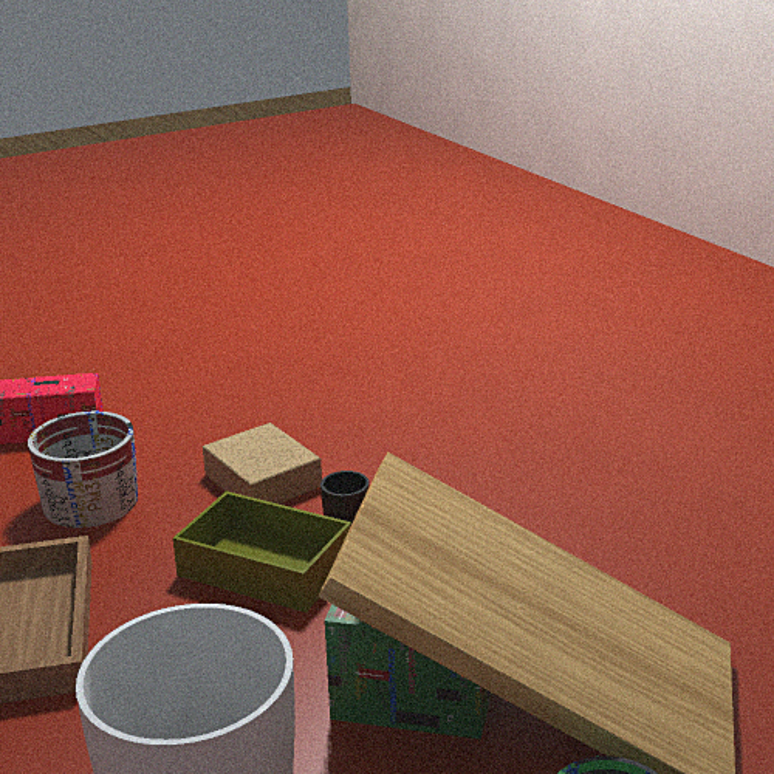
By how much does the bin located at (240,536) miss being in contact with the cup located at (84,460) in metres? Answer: 0.07
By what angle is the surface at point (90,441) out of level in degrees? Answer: 87
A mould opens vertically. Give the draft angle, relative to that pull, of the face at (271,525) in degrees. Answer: 0
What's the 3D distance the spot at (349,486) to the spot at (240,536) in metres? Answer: 0.08
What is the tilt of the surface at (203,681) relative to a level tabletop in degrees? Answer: 86
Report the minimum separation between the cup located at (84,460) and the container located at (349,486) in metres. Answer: 0.13
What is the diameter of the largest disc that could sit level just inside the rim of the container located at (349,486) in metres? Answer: 0.03
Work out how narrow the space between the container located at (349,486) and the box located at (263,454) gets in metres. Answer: 0.03
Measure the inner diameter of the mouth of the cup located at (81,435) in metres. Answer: 0.06
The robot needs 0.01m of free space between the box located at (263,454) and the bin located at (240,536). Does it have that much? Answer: yep
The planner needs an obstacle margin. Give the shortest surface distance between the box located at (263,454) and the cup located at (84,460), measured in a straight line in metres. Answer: 0.05
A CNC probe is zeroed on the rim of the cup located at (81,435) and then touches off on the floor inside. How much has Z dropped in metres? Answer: 0.05
